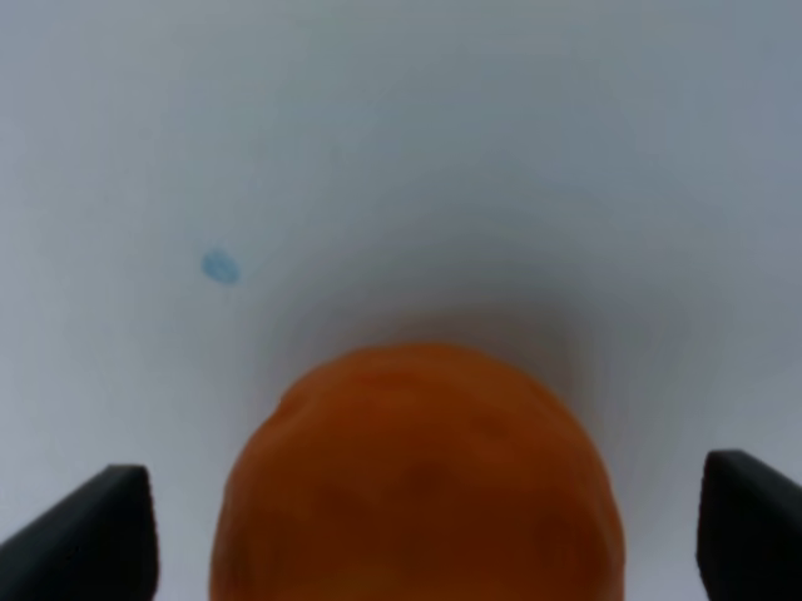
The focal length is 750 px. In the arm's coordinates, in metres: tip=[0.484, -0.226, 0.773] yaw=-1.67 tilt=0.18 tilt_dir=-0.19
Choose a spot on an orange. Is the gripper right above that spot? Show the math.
Orange: at (396, 500)
Spot straight below the gripper: (428, 498)
Gap right in the picture: about -0.004 m
Gap up in the picture: about 0.005 m
Picture right, in the arm's axes = (cos(yaw), sin(yaw)) = (cos(-1.67), sin(-1.67)) = (-0.099, -0.995)
Picture up, in the arm's axes = (-sin(yaw), cos(yaw)) = (0.995, -0.099)
Move = gap right * picture right + gap up * picture up = -0.004 * (-0.099, -0.995) + 0.005 * (0.995, -0.099) = (0.005, 0.003) m
Goal = tip + move = (0.484, -0.226) + (0.005, 0.003) = (0.489, -0.223) m
Distance to move = sqrt(0.005^2 + 0.003^2) = 0.006 m
Lined up (within 0.02 m)? 0.006 < 0.02, so yes
